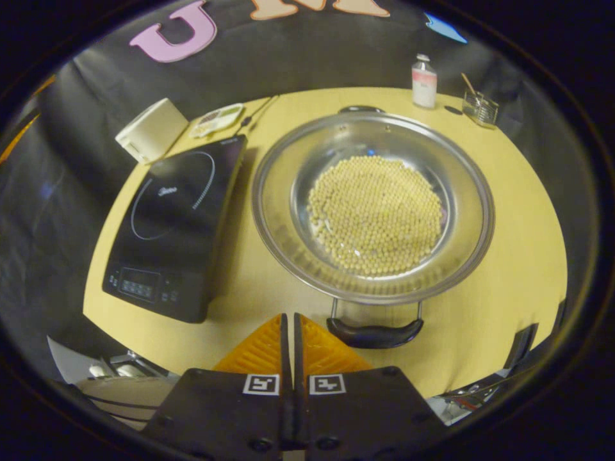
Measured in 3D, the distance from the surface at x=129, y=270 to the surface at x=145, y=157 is 407 millimetres.
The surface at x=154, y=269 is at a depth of 208 millimetres.
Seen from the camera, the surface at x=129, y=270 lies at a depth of 207 millimetres.
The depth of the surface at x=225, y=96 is 476 millimetres.
